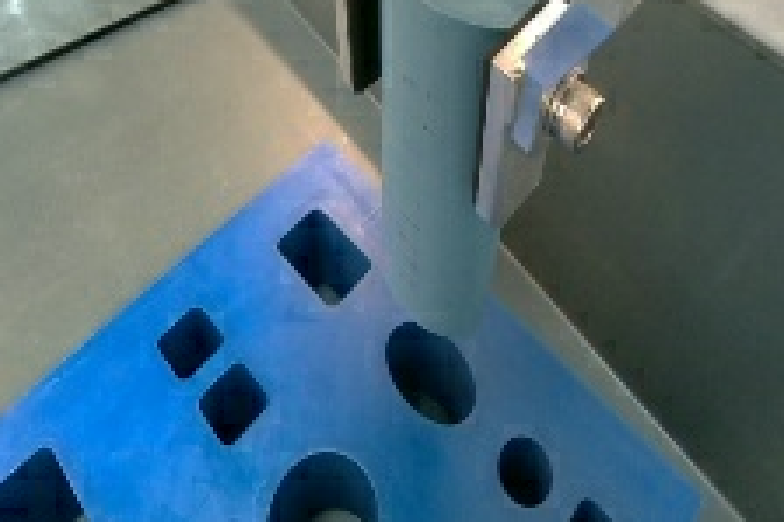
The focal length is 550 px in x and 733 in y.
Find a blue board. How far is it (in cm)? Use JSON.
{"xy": [267, 383], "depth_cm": 23.8}
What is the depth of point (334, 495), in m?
0.25
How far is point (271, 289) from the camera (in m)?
0.26
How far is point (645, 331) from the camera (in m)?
0.29
